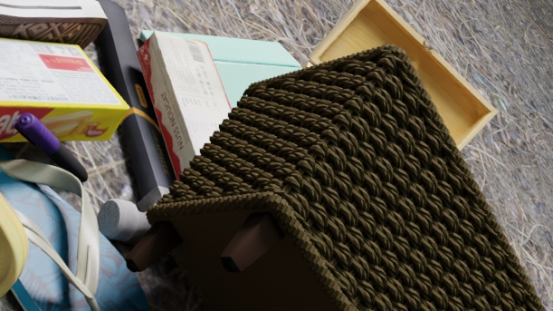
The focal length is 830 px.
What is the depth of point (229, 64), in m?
0.913
